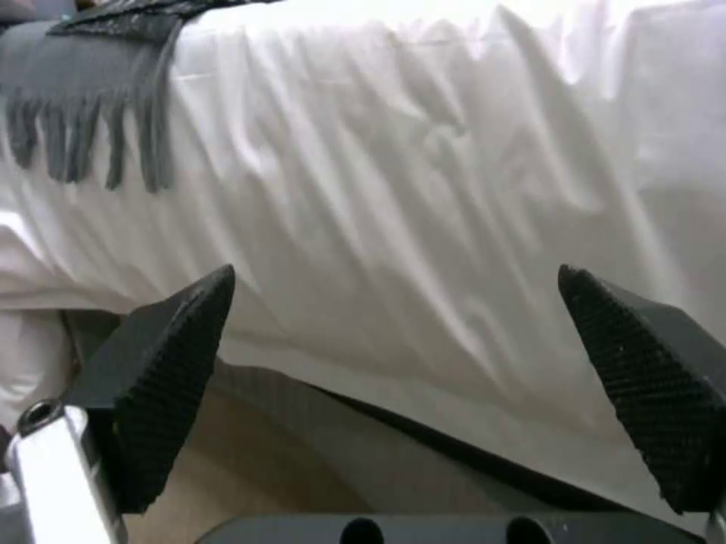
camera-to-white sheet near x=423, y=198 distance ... 28.3 cm.
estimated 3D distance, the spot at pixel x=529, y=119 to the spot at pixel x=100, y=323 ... 82.0 cm.
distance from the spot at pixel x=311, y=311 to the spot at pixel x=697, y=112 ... 29.4 cm.
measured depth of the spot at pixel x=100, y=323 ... 73.5 cm.
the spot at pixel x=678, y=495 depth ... 7.6 cm.
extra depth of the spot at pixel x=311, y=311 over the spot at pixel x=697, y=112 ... 14.1 cm.
